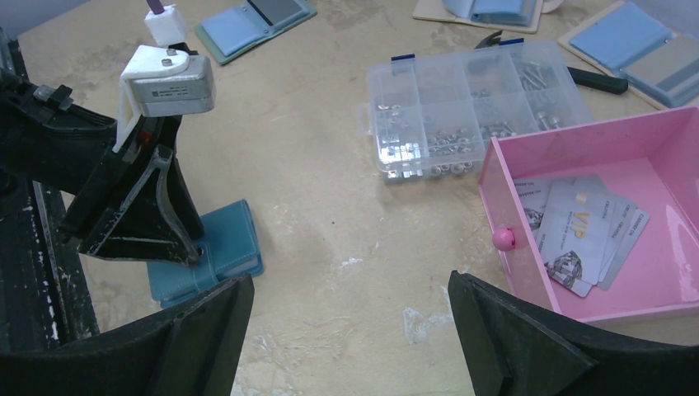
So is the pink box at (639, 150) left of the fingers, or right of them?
From what I can see, right.

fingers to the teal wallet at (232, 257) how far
Distance is 21.5 cm.

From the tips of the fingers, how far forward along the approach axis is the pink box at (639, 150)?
Around 18.9 cm to go.

